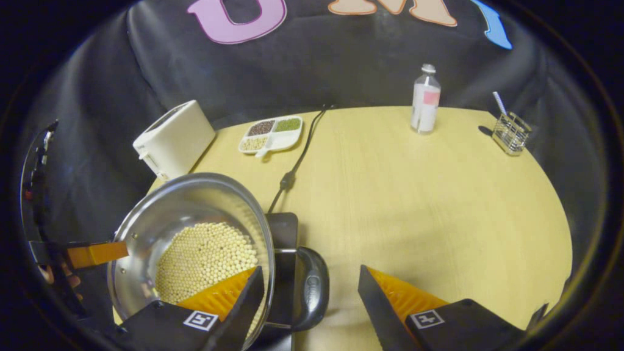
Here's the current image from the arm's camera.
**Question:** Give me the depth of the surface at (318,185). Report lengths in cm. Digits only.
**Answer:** 35.7

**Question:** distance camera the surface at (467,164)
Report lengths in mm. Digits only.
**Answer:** 329

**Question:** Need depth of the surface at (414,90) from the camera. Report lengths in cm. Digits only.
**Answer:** 37.1

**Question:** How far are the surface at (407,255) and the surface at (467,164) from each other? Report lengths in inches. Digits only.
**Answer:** 10.8

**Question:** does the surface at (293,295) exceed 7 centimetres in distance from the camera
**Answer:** yes

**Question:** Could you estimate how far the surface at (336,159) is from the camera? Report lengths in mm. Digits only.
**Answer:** 403

